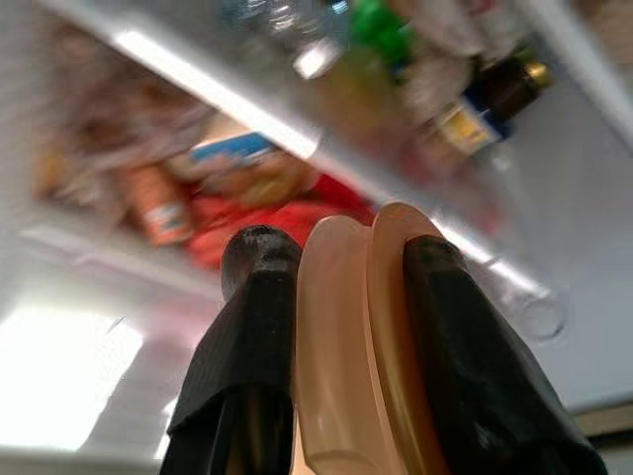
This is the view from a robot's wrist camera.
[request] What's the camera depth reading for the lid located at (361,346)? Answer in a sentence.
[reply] Judging by eye, the lid located at (361,346) is 0.068 metres from the camera.
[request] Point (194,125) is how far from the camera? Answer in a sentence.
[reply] The estimated depth of point (194,125) from the camera is 0.343 metres.
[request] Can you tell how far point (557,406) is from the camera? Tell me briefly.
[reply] The distance between the lens and point (557,406) is 0.056 metres.
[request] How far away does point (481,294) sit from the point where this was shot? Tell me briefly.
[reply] Point (481,294) appears at a camera distance of 0.068 metres.
